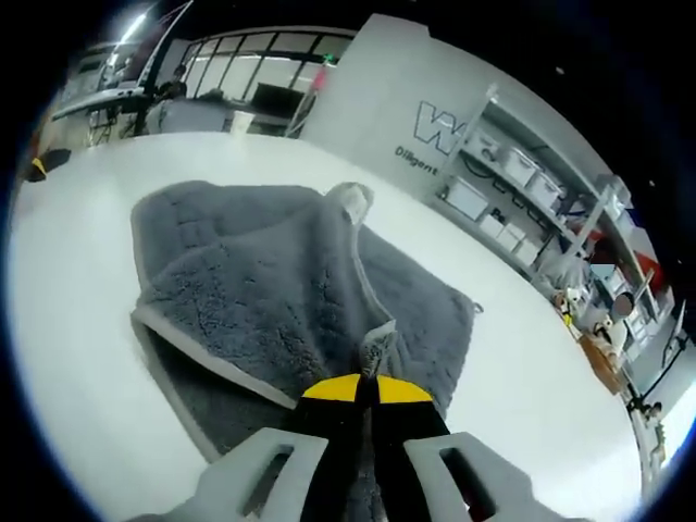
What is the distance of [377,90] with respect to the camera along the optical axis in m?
1.967

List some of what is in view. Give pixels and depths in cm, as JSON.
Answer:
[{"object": "grey towel", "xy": [272, 294], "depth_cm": 15.0}]

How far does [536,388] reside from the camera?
0.239 m

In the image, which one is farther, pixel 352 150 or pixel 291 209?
pixel 352 150

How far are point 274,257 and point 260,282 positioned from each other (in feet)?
0.090

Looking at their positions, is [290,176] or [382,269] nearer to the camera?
[382,269]

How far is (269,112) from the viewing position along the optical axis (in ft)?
6.417

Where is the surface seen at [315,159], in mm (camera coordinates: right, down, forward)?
(-154, -384, 714)

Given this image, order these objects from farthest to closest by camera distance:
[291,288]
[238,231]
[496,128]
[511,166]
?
[496,128], [511,166], [238,231], [291,288]

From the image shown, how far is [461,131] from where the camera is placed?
1988mm

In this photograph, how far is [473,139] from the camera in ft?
5.321

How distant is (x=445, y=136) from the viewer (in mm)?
2077

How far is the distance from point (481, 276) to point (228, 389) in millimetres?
549

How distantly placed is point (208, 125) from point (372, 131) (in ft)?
5.678

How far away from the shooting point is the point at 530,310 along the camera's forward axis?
0.531 metres

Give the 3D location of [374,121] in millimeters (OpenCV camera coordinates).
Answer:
(152, -1668, 2170)

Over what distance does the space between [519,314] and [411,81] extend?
2.630m

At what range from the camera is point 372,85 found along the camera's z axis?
1.940 m
